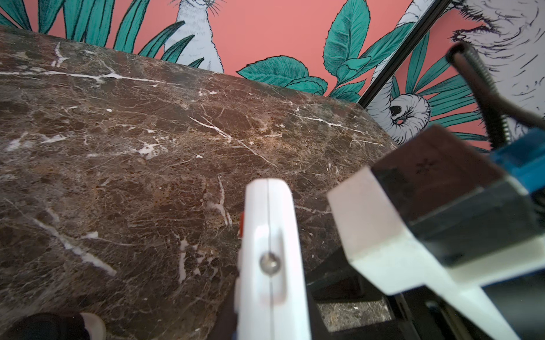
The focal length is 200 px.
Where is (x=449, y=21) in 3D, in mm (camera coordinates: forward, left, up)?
(590, -530, 417)

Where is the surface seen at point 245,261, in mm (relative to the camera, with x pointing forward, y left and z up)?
(67, 9, -29)

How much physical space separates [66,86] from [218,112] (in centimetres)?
20.9

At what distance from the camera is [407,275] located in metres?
0.062

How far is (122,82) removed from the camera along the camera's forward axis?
1.010ft

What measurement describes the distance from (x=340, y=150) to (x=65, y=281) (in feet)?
1.541

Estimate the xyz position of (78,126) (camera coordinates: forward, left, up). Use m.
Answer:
(0.233, 0.239, 0.051)

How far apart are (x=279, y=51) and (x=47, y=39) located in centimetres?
45.6

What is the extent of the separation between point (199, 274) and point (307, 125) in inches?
15.04

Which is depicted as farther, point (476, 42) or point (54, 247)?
point (476, 42)

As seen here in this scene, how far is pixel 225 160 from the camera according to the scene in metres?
0.298

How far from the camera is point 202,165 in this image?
0.275 metres

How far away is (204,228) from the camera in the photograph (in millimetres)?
223

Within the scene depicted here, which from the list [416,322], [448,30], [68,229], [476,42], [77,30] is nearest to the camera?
[416,322]

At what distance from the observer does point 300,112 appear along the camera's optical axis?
0.510 m

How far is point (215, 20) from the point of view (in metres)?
0.419

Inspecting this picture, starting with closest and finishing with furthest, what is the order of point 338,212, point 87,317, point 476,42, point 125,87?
point 338,212, point 87,317, point 125,87, point 476,42

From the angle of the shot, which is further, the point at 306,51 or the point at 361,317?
the point at 306,51

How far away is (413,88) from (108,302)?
88.1 cm

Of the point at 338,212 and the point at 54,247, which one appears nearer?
the point at 338,212

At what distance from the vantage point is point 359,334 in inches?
3.40

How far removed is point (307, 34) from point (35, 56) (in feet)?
1.778

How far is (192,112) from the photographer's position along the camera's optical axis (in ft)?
1.095
